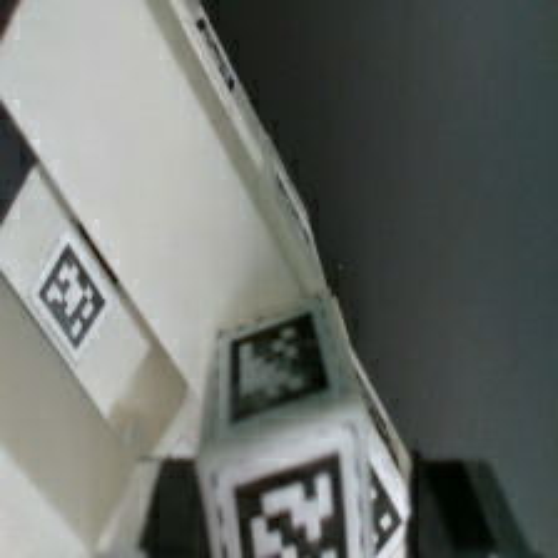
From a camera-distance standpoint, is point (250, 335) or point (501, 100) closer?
point (250, 335)

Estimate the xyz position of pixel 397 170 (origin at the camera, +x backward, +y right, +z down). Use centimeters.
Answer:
(-20.0, 5.8, -3.0)

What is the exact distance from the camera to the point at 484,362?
0.23 meters

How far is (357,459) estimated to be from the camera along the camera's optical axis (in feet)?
0.23

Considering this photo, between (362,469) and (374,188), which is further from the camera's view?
(374,188)

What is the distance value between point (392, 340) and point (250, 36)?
118mm

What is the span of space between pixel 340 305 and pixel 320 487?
0.14m

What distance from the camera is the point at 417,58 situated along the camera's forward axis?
0.19 meters

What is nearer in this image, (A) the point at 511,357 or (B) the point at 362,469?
(B) the point at 362,469

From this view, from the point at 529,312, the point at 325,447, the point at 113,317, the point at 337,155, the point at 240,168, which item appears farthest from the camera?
the point at 529,312

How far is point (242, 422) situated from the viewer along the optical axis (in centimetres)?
7.4

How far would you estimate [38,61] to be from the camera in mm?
84

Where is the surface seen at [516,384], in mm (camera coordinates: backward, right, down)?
(-232, 137, 36)

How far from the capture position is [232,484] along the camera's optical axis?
0.07 metres

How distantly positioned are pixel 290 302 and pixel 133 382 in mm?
107

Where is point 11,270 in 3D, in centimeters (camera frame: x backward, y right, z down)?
(-16.2, -11.1, -0.1)

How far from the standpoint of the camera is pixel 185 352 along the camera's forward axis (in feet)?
0.33

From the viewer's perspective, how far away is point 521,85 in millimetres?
197

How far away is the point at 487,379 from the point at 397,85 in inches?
4.44

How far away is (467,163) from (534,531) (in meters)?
0.15

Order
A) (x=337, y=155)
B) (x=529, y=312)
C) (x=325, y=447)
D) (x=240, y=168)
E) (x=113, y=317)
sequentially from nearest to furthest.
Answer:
(x=325, y=447)
(x=240, y=168)
(x=113, y=317)
(x=337, y=155)
(x=529, y=312)

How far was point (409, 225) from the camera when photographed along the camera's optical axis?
0.21m

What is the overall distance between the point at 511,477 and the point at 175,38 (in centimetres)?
24.9
